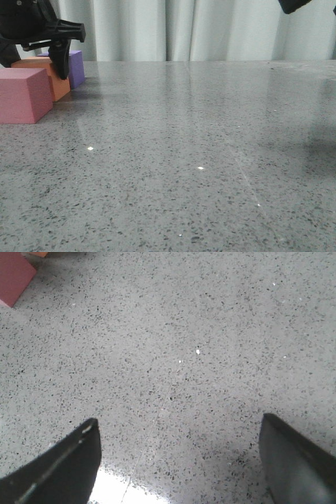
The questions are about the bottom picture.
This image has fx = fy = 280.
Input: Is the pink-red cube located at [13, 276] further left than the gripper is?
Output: Yes.
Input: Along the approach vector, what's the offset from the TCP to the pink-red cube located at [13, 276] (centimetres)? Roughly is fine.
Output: 26
